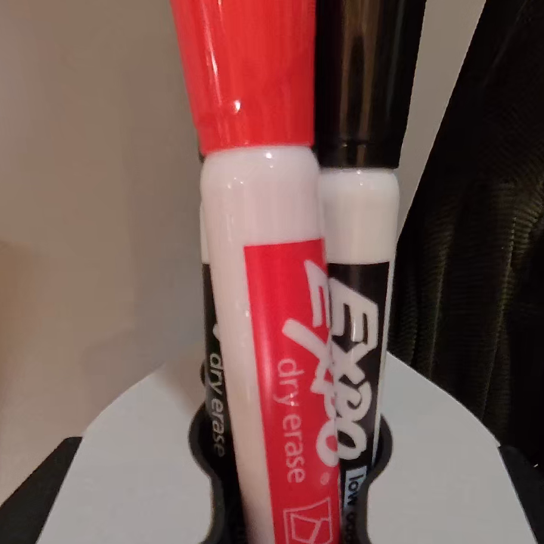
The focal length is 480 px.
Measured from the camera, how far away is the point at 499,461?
8.1 cm

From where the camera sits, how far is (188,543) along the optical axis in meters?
0.065

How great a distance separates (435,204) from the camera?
22.8cm

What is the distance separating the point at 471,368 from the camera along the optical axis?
225mm

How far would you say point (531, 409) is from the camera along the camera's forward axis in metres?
0.220

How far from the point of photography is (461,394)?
8.97 inches

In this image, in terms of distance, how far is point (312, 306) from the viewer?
0.229 ft

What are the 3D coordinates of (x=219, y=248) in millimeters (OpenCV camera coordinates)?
(-7, -2, 69)

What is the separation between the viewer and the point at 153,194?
153 mm

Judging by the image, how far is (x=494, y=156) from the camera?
224 millimetres
